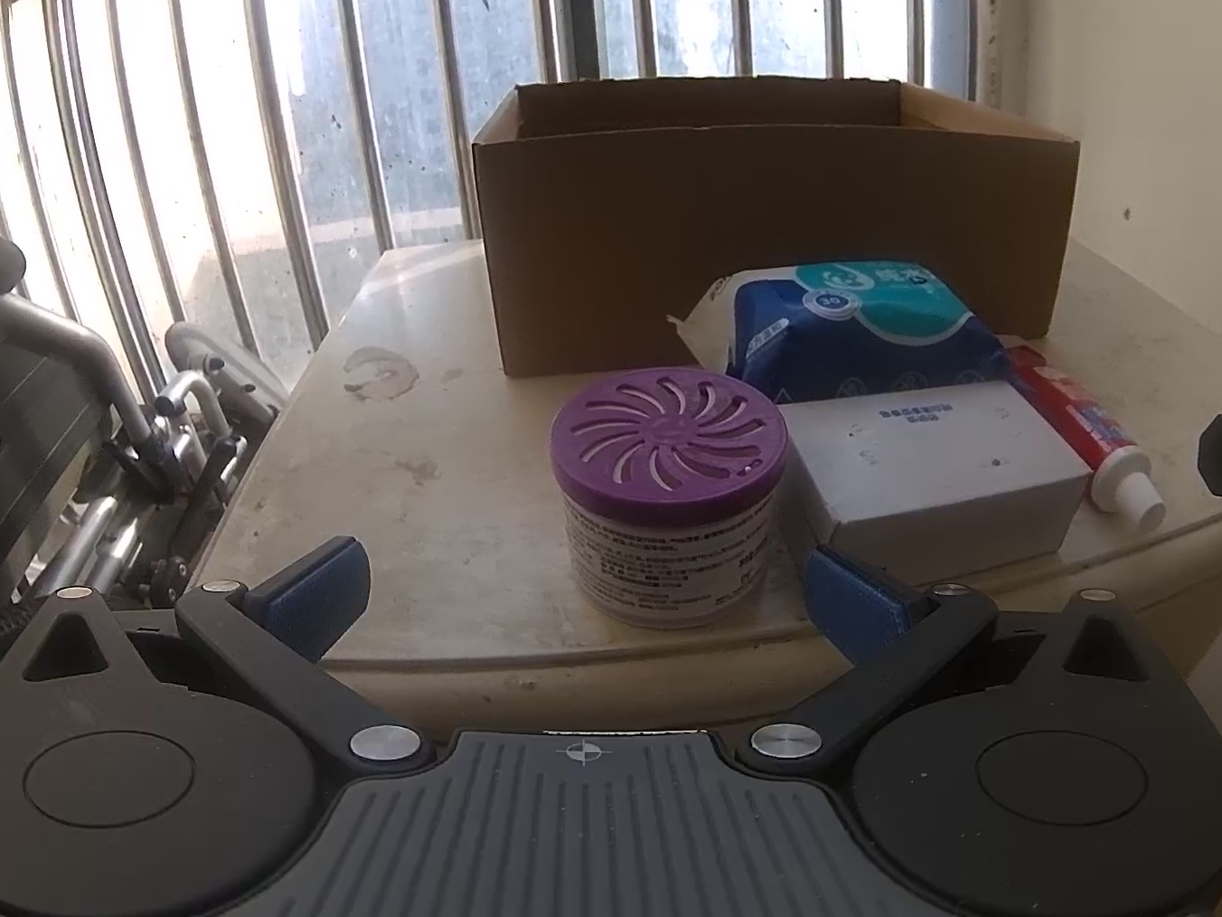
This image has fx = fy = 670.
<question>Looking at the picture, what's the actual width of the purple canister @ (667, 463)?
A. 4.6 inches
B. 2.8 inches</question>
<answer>B</answer>
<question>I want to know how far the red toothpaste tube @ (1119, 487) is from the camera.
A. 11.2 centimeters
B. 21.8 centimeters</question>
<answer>B</answer>
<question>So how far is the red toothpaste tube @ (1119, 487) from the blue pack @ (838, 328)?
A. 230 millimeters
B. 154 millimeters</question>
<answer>B</answer>
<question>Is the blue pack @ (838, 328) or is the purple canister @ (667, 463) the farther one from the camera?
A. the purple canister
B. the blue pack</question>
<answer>B</answer>
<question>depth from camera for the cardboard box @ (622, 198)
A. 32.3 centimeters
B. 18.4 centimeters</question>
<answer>A</answer>
